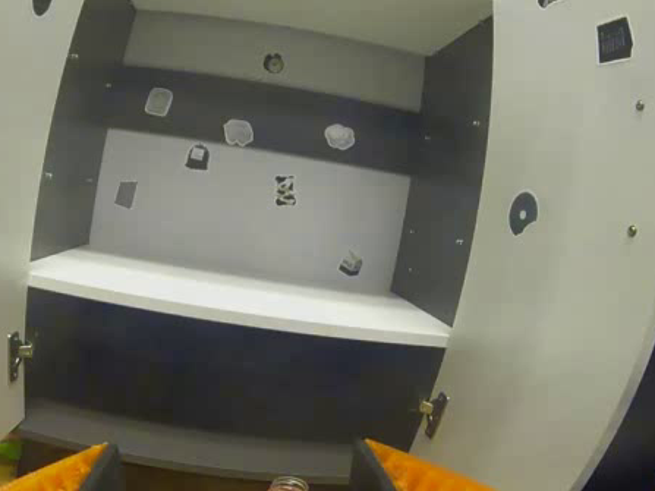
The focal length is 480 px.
Estimate how far from the lens the cabinet near [274, 135] is. Answer in metres. Number only.
Answer: 0.703
Taking the point at [25, 296] as the closer one, how much farther is the point at [151, 110]? Answer in metres. Number only.
Answer: 0.264
What is the distance between the camera and the point at [16, 72]? Answer in metres. Number only.
Answer: 0.296
Distance of the point at [211, 485] from camera < 0.9 meters? (Y/N)
Answer: Y
Check which of the point at [333, 348] and the point at [202, 279] is farther from the camera.
Answer: point at [333, 348]
Along the viewing direction, how far away is the point at [475, 258]? Answer in metres. Number only.
Answer: 0.481
Calculate the distance from the point at [25, 296] to the cabinet near [274, 135]. Answer in metres. Number only.
Answer: 0.456
I'd like to know the distance between the point at [16, 72] and the point at [202, 279]. Answer in metres. Number only.
Answer: 0.363
